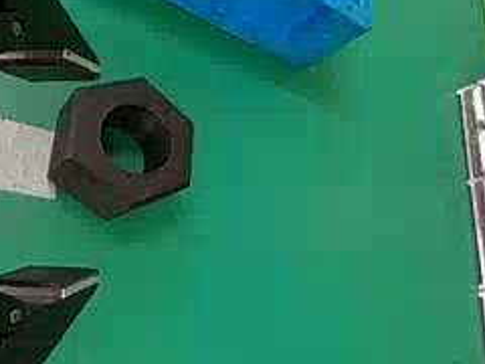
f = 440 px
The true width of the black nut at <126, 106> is 9.3 cm.
